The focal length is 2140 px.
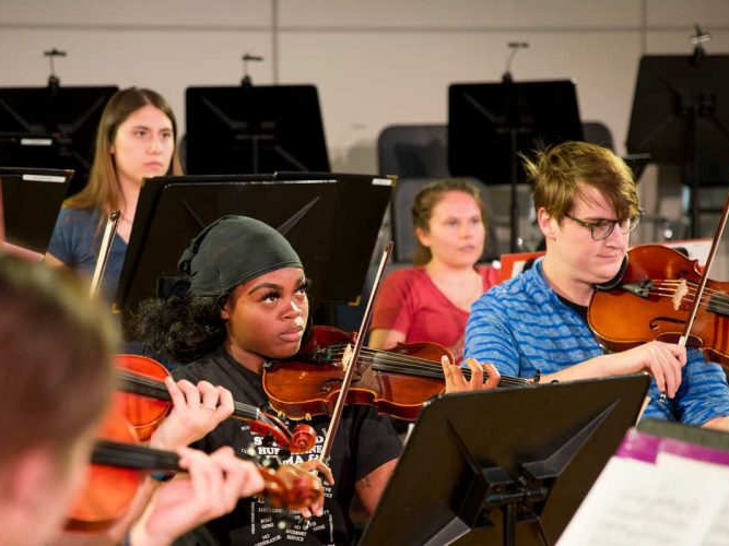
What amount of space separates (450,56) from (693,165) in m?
2.11

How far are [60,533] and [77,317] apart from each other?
1653 mm

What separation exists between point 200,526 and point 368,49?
8828 millimetres

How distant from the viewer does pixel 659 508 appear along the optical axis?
2.61 meters

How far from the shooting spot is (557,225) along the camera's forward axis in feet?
16.8

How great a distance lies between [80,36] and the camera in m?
12.0

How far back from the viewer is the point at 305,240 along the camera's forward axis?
5.92 meters

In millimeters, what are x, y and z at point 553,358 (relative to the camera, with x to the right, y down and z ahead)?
(444, 202, 5038)

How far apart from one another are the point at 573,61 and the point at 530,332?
831cm

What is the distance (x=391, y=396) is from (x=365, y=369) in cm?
9

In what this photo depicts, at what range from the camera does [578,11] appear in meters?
13.1

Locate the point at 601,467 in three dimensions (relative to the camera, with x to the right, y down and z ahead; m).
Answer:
(0.40, 0.33, 3.63)

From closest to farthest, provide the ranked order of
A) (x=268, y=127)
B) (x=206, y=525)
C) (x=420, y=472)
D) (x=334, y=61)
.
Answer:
(x=420, y=472) < (x=206, y=525) < (x=268, y=127) < (x=334, y=61)

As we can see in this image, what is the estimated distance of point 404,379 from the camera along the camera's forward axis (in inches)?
185

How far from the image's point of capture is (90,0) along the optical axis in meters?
12.0

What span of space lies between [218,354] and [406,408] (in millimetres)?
422

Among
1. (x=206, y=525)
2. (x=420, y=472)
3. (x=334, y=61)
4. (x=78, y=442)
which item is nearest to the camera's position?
(x=78, y=442)

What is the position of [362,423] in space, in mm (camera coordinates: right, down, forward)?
(-5, 319, 4547)

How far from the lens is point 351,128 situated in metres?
12.7

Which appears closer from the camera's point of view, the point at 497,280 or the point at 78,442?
the point at 78,442

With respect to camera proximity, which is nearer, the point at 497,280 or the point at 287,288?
the point at 287,288

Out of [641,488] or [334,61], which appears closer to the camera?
[641,488]

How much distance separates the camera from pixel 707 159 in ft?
39.0
